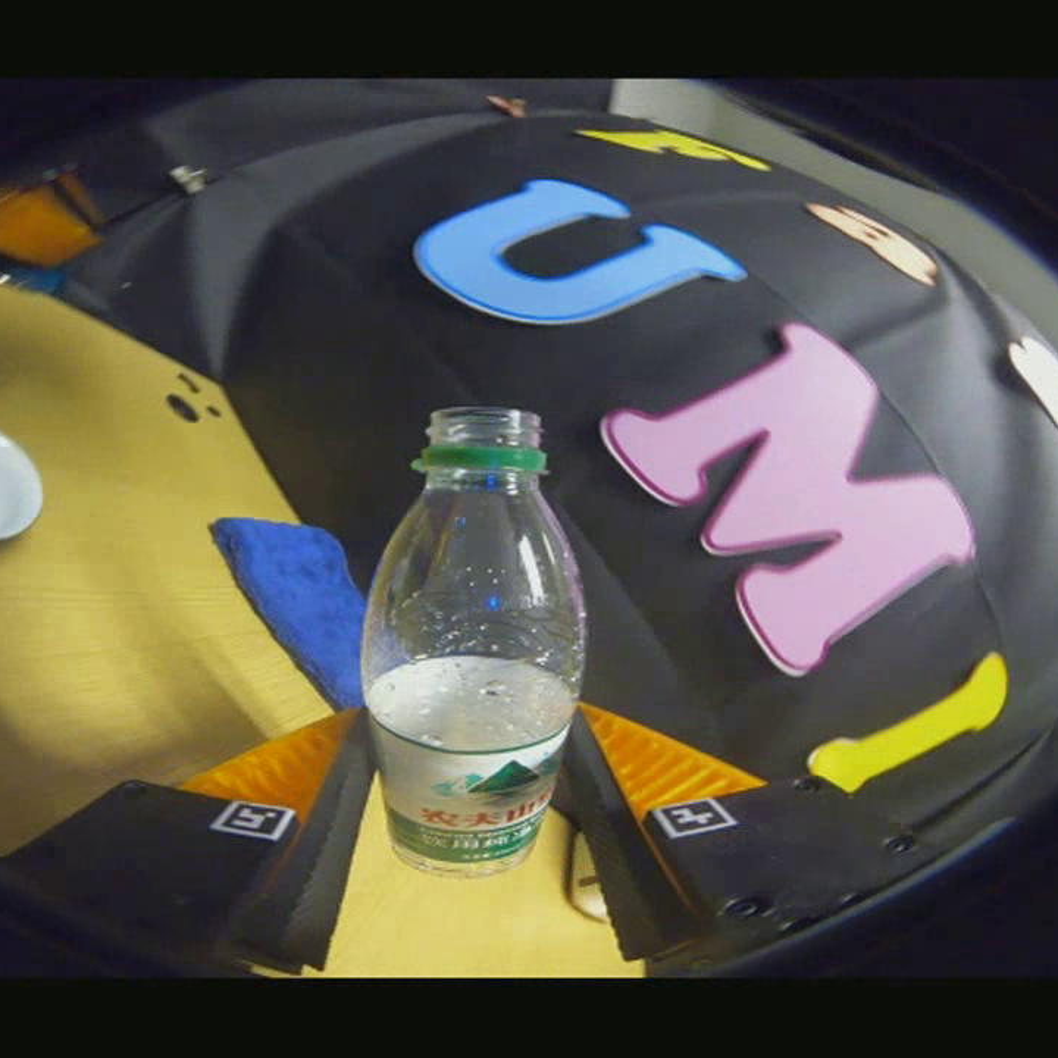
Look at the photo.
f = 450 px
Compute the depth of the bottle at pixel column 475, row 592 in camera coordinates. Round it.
4 inches
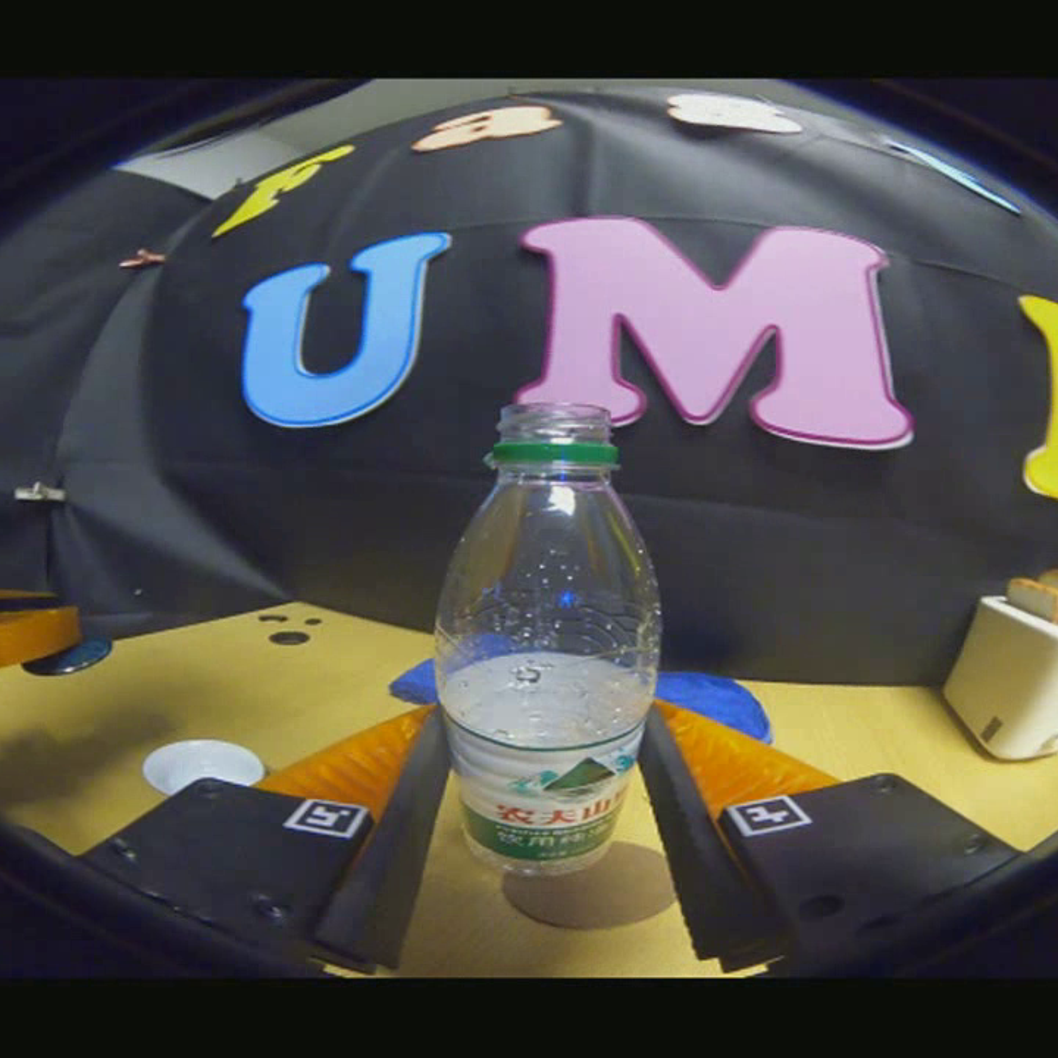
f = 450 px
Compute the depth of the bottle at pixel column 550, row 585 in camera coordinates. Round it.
4 inches
